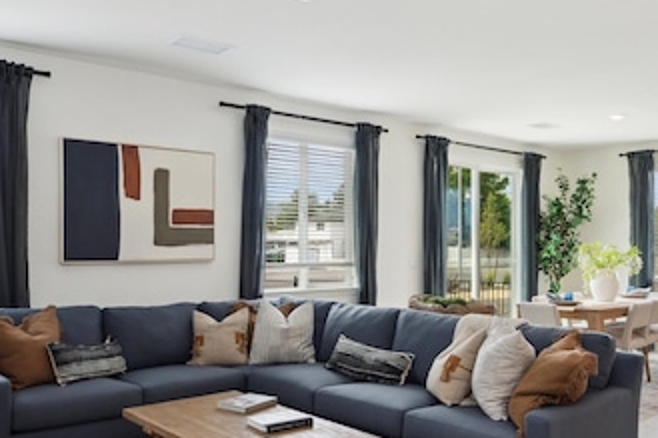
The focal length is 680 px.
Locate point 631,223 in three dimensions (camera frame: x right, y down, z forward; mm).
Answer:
(3718, 52, 8052)

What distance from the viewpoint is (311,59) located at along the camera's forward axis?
483 centimetres

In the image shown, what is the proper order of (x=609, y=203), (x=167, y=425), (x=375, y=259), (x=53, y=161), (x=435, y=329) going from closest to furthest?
(x=167, y=425), (x=435, y=329), (x=53, y=161), (x=375, y=259), (x=609, y=203)

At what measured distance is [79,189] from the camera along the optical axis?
4.87 meters

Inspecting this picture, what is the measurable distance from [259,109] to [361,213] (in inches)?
55.6

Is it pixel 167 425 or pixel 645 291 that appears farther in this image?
pixel 645 291

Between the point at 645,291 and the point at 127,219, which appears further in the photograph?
the point at 645,291

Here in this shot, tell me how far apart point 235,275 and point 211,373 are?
135 cm

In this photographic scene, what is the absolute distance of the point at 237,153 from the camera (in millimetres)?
5717

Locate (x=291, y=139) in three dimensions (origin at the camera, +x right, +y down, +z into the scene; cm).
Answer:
(-33, -71, 618)

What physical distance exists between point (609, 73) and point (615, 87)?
485mm

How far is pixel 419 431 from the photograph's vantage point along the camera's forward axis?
3284 millimetres

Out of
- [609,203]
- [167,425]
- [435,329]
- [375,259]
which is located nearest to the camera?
[167,425]

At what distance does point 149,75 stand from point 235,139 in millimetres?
838

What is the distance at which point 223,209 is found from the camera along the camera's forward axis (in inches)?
221

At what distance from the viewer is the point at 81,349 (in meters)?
4.18

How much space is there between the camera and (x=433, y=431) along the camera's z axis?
3.21 metres

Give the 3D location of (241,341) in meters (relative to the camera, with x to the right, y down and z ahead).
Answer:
(-0.61, 0.86, 4.75)

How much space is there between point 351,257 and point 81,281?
2.55 metres

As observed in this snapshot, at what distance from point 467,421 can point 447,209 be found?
444cm

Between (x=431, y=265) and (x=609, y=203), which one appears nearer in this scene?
(x=431, y=265)

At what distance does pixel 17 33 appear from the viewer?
4405 millimetres

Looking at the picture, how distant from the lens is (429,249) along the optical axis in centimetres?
704
